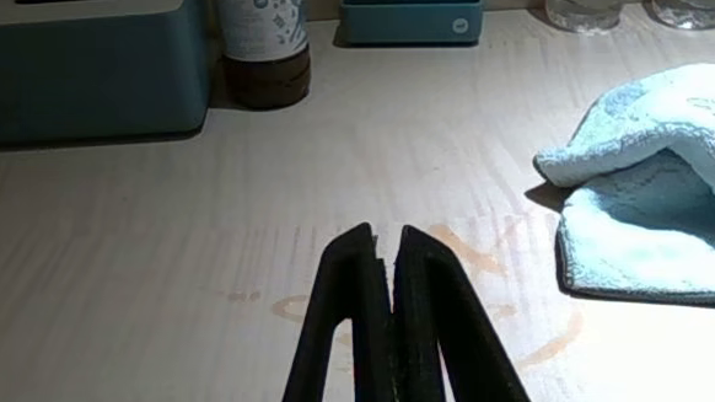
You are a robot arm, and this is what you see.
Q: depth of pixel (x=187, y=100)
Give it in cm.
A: 55.1
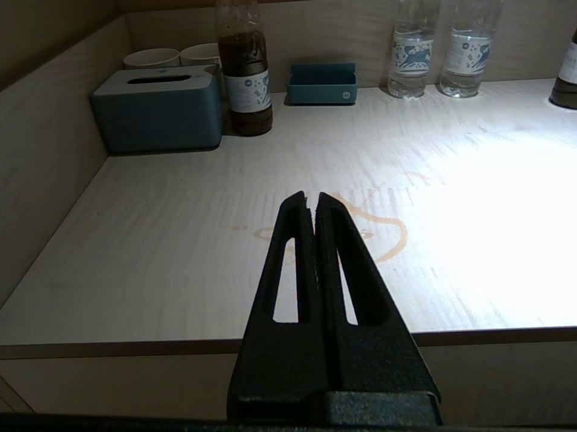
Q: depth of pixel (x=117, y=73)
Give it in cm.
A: 56.7
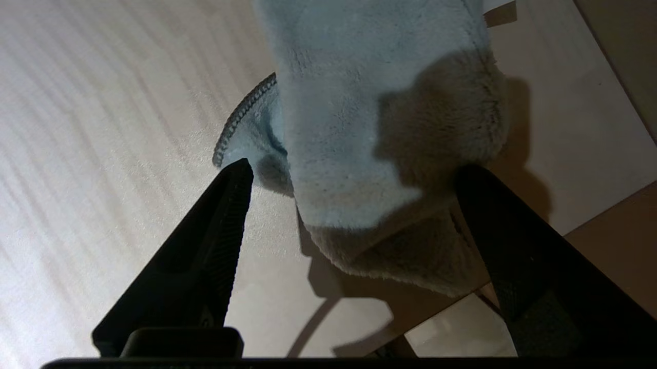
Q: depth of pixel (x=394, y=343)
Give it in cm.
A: 18.8
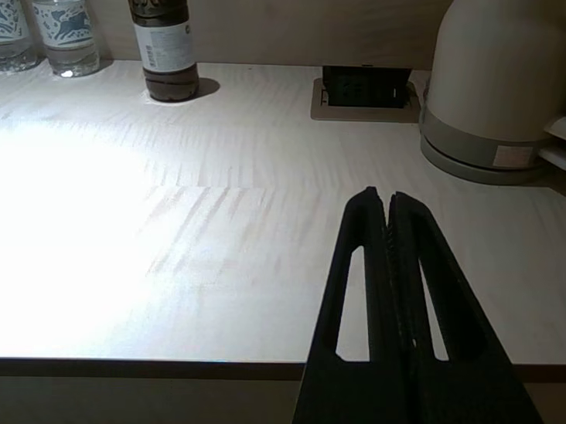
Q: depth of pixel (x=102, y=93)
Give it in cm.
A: 67.2
